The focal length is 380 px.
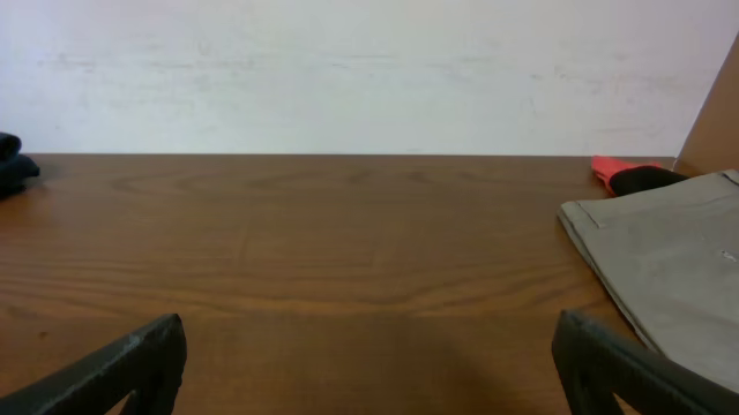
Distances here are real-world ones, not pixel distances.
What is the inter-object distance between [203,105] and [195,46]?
8.3 centimetres

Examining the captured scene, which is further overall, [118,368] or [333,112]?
[333,112]

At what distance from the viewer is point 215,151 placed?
0.60 meters

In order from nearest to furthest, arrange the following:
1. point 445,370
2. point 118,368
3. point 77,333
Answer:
point 118,368 < point 445,370 < point 77,333

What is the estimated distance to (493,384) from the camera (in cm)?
27.1

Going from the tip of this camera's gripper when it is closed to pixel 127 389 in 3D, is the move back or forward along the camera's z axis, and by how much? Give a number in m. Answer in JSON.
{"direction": "back", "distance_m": 0.018}

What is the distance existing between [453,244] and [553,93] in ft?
1.05

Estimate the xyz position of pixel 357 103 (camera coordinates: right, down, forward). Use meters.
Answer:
(-0.013, -0.156, 0.568)

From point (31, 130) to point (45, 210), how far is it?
21.8 centimetres

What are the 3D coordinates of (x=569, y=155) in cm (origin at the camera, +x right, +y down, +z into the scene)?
(33.7, -8.4, 61.6)

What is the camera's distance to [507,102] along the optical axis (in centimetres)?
57.0

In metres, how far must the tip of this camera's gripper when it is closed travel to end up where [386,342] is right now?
0.22

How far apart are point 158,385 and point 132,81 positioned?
59.1 cm

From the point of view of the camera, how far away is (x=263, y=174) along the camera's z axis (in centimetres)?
55.1

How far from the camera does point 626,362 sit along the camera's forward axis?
0.07 metres

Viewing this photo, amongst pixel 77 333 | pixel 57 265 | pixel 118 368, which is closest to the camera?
pixel 118 368

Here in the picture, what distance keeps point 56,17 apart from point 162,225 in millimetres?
339

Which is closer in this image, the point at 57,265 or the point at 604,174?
the point at 57,265

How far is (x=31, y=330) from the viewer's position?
304 mm

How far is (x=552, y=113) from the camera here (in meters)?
0.58

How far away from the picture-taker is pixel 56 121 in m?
0.57

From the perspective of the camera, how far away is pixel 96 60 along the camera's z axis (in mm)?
531

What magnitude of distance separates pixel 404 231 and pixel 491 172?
0.713ft

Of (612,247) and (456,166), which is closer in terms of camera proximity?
(612,247)

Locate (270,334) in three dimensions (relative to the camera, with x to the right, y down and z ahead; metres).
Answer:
(-0.078, 0.106, 0.305)

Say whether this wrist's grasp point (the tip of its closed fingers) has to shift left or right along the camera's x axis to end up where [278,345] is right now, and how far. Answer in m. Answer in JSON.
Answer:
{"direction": "left", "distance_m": 0.069}

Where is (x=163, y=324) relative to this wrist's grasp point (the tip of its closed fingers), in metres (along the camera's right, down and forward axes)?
(-0.048, -0.007, -0.006)
